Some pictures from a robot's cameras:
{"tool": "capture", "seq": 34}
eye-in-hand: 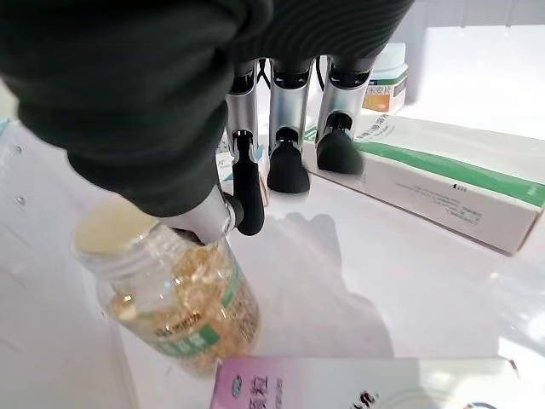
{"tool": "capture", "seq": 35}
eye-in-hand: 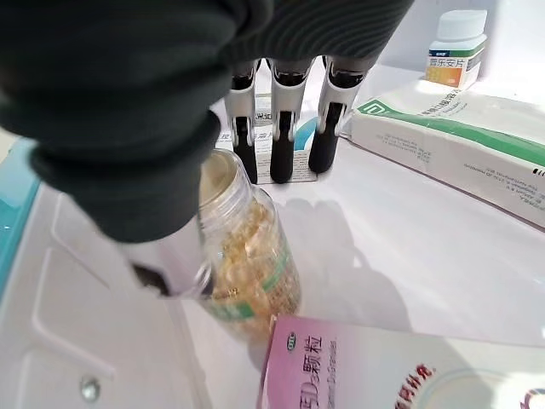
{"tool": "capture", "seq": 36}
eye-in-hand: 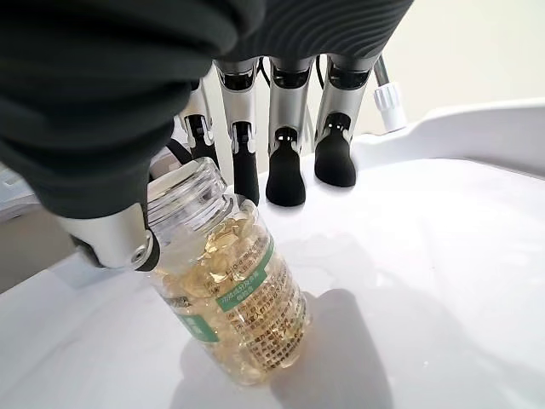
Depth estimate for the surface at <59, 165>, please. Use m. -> The depth is 0.037 m.
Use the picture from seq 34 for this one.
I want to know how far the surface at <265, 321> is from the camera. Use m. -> 0.159 m or so.
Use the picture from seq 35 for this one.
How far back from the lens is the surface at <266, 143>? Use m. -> 0.260 m or so.
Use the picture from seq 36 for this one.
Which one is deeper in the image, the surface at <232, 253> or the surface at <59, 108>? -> It's the surface at <232, 253>.
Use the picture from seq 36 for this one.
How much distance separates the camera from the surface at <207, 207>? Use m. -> I'd estimate 0.083 m.
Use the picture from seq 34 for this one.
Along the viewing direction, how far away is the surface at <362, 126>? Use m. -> It's roughly 0.242 m from the lens.
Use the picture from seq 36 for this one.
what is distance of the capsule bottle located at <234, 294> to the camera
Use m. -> 0.087 m from the camera.
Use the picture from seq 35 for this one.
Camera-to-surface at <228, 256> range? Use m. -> About 0.089 m from the camera.
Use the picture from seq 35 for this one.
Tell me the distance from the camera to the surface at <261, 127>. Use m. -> The depth is 0.280 m.
